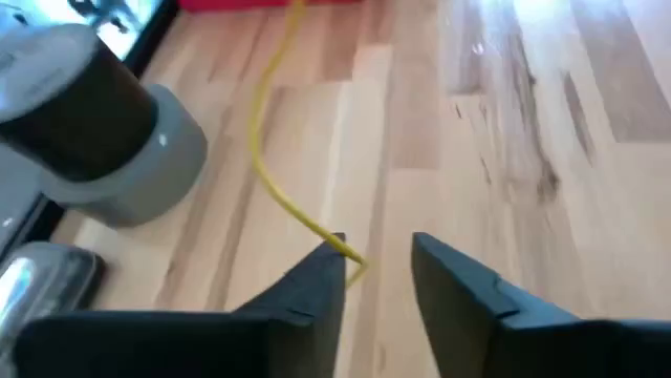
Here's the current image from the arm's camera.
Q1. Distance from pixel (344, 341) to pixel (386, 227) in cm? Tell me briefly.
A1. roughly 8.9 centimeters

Q2. Distance from pixel (572, 58) to pixel (208, 47) in cm? Tell me briefly.
A2. roughly 41.4 centimeters

Q3. Distance from pixel (347, 316) to pixel (153, 250) in cm? Tell me briefly.
A3. roughly 18.2 centimeters

Q4. Estimate the distance between the camera and pixel (386, 227). Answer in cm. Answer in a sentence.
A4. It's roughly 26.6 centimeters from the lens.

